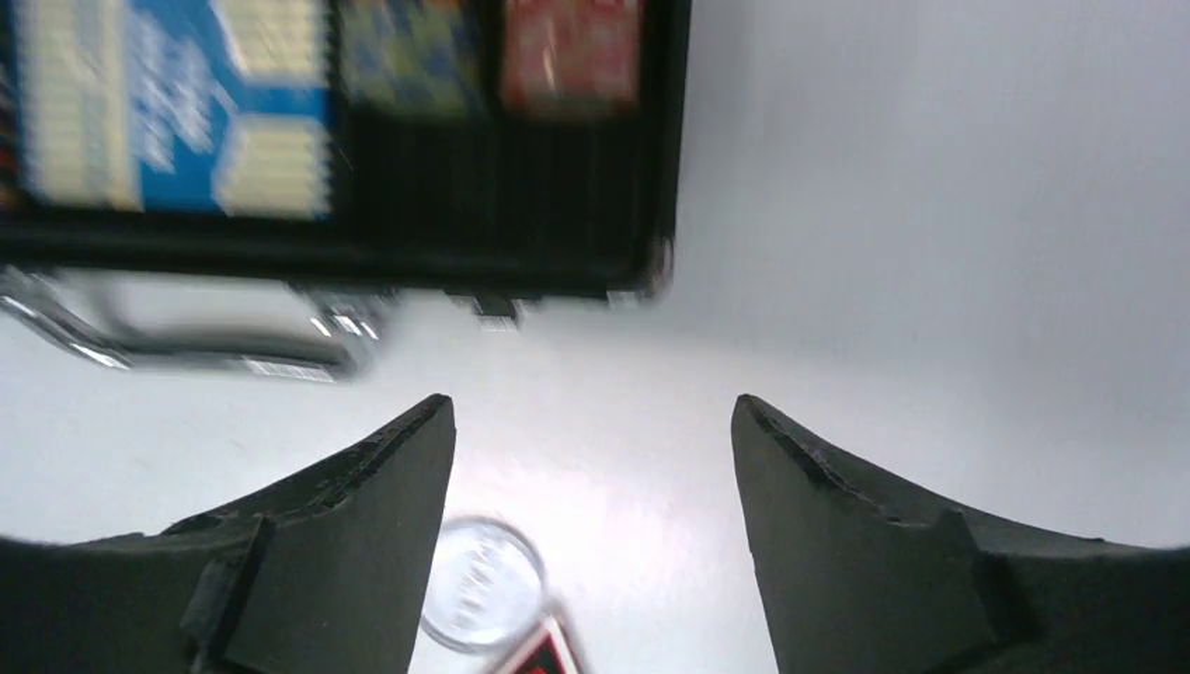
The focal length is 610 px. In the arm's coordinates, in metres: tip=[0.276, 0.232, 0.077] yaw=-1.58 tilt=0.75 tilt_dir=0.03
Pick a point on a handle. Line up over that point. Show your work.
Handle: pixel (348, 319)
Spot straight below the gripper: (601, 358)
Gap right in the image ≈ -0.075 m
Gap up in the image ≈ 0.017 m
Image right, in the arm's axes = (cos(yaw), sin(yaw)) = (cos(-1.58), sin(-1.58)) = (-0.009, -1.000)
Image up, in the arm's axes = (-sin(yaw), cos(yaw)) = (1.000, -0.009)
Move = gap right × image right + gap up × image up = -0.075 × (-0.009, -1.000) + 0.017 × (1.000, -0.009) = (0.018, 0.075) m
Goal = tip + move = (0.276, 0.232) + (0.018, 0.075) = (0.294, 0.307) m
Length of the move = √(0.018² + 0.075²) = 0.077 m
Lined up before the move (within 0.02 m)? 0.077 ≥ 0.02, so no
